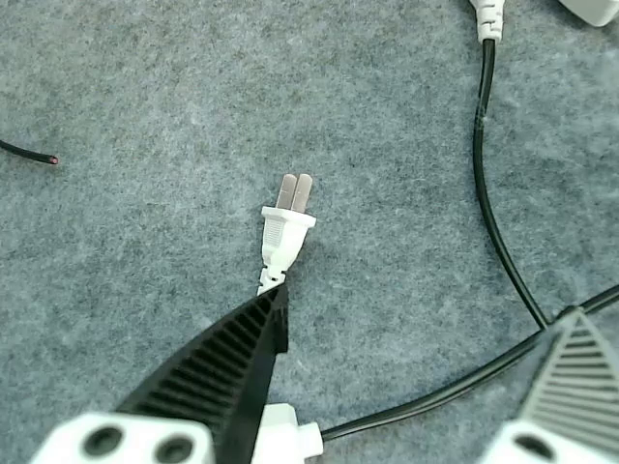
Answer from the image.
Tell me whether point (251, 57) is closer to the camera than the loose plug @ (286, 226). Reply YES or NO.
NO
Please compare point (311, 448) and point (189, 195) and say which is nearer to the camera.
point (311, 448)
Pick the nearer of point (198, 80) and point (421, 322).
point (421, 322)
8.9 centimeters: is point (22, 177) farther than that from the camera? Reply YES or NO.
YES
